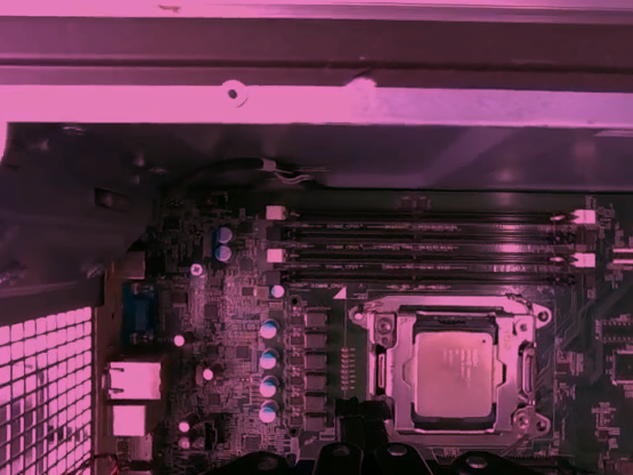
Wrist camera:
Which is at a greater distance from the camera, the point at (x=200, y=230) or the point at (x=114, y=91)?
point at (x=200, y=230)
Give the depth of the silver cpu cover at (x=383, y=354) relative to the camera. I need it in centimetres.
22.2
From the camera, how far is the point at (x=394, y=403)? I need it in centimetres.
21.9
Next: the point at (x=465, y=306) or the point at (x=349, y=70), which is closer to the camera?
point at (x=349, y=70)
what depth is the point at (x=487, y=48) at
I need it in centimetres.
8.0
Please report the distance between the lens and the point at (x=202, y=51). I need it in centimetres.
8.2
